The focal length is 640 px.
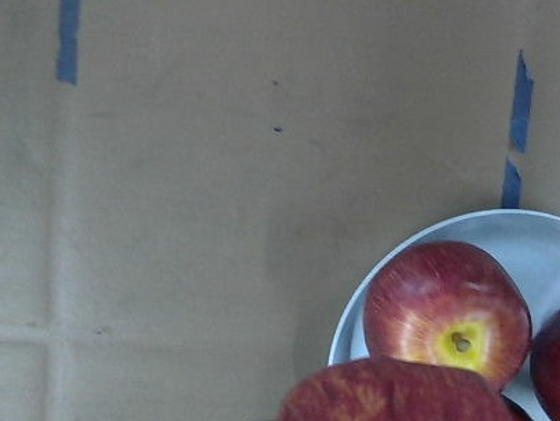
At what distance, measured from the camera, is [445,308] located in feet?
0.890

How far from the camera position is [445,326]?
0.272 m

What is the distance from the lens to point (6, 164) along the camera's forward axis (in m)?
0.339

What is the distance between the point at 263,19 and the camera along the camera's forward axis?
1.082 feet

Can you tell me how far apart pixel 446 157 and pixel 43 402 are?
9.95 inches

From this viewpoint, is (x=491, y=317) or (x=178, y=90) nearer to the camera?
(x=491, y=317)

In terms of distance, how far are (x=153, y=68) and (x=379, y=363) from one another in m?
0.235

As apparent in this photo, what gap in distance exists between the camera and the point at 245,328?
34.5 centimetres

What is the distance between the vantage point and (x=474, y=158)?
0.334m

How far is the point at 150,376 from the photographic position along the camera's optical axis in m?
0.349

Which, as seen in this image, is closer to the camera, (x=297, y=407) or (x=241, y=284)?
(x=297, y=407)

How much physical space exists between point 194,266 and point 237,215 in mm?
35

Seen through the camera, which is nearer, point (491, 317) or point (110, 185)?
point (491, 317)

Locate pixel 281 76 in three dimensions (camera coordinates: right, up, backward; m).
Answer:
(0.001, 0.069, -0.332)

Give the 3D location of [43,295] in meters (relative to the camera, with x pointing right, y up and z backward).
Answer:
(-0.124, -0.045, -0.345)

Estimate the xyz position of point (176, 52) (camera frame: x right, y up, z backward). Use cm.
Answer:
(-5.2, 8.0, -33.2)

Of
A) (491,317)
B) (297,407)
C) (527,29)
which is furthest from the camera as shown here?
(527,29)

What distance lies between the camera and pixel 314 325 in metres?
0.345

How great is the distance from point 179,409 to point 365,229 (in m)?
0.141

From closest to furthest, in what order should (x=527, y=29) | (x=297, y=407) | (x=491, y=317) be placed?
(x=297, y=407) < (x=491, y=317) < (x=527, y=29)

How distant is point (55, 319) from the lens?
347 millimetres

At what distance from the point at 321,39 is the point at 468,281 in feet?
0.477
